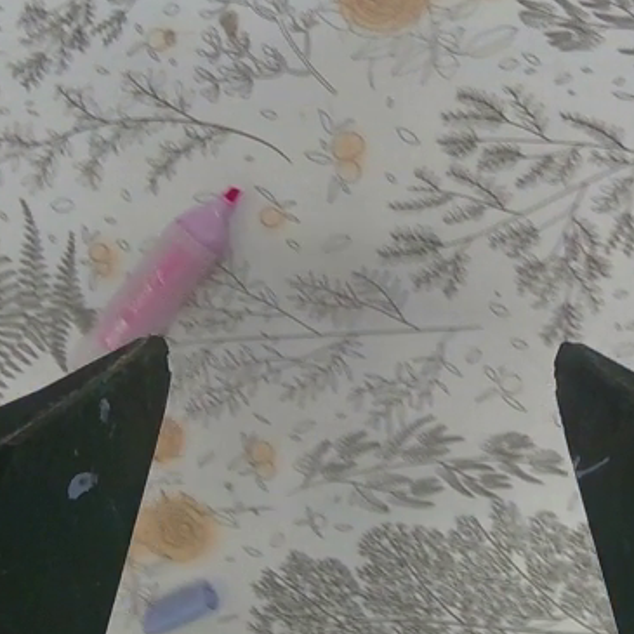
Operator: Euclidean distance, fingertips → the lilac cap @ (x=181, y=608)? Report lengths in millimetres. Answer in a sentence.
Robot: The distance separating the lilac cap @ (x=181, y=608) from the fingertips is 204 millimeters.
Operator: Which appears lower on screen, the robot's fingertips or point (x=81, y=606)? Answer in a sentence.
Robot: Point (x=81, y=606) is lower in the picture.
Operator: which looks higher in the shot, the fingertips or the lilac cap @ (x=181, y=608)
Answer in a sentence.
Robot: The fingertips are higher in the shot.
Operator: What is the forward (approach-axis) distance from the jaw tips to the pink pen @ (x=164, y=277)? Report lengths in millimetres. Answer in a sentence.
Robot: Depth-wise, along the approach, the pink pen @ (x=164, y=277) lies in front of the fingers by 96 millimeters.
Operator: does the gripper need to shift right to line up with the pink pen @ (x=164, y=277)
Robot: no
